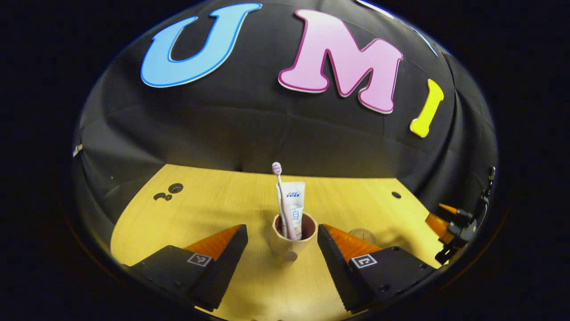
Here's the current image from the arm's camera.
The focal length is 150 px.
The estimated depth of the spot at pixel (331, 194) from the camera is 458 mm.
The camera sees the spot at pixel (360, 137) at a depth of 394 mm.
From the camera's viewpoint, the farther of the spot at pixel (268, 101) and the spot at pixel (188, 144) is the spot at pixel (188, 144).
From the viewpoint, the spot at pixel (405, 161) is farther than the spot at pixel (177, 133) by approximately 173 mm.
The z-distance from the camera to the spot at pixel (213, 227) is 271 mm.
